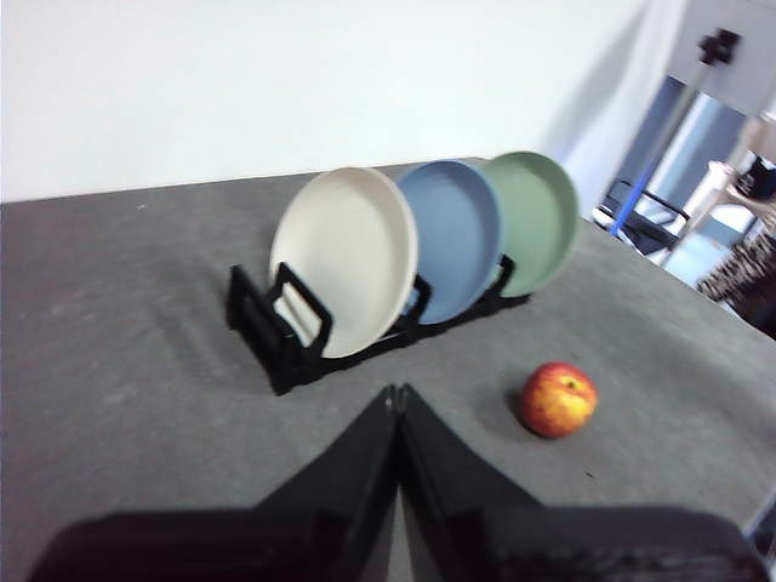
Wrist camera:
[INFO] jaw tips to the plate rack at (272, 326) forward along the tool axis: 36.7 cm.
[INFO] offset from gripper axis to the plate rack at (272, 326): 11.9 cm to the left and 14.4 cm down.
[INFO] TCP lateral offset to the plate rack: 11.9 cm to the left.
